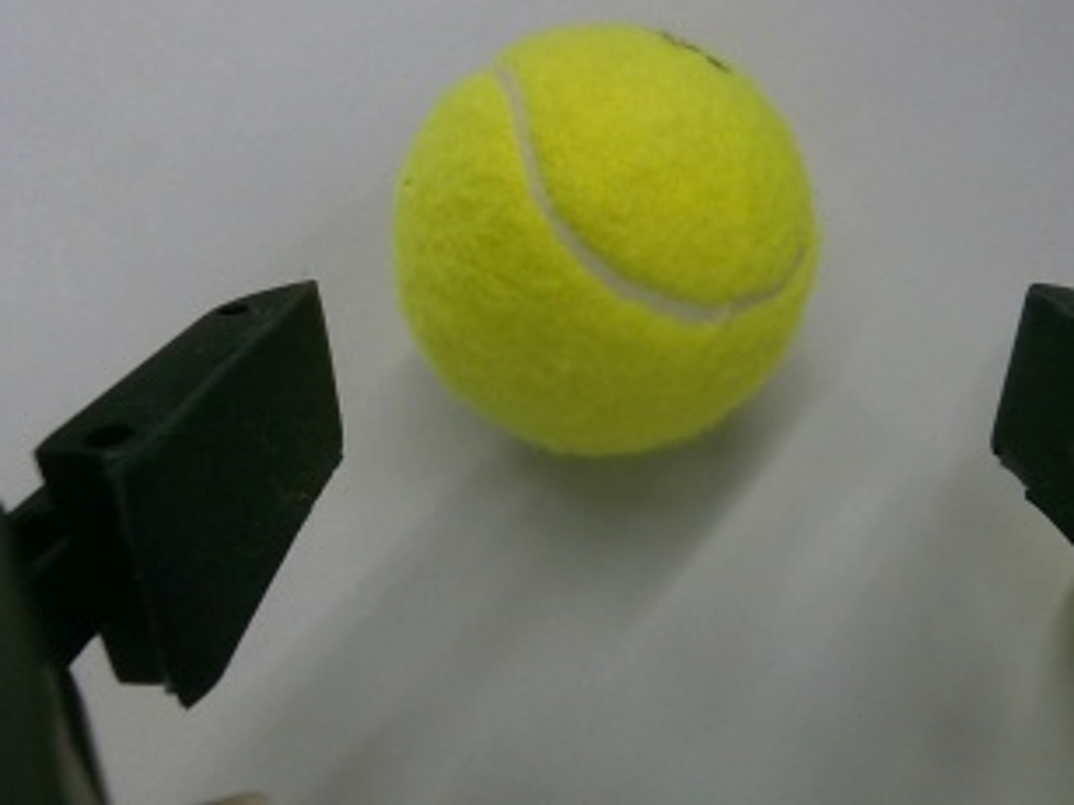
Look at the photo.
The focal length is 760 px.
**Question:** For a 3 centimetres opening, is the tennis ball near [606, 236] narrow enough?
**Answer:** No.

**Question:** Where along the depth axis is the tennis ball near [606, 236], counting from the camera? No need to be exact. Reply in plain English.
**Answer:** That's 9 centimetres.

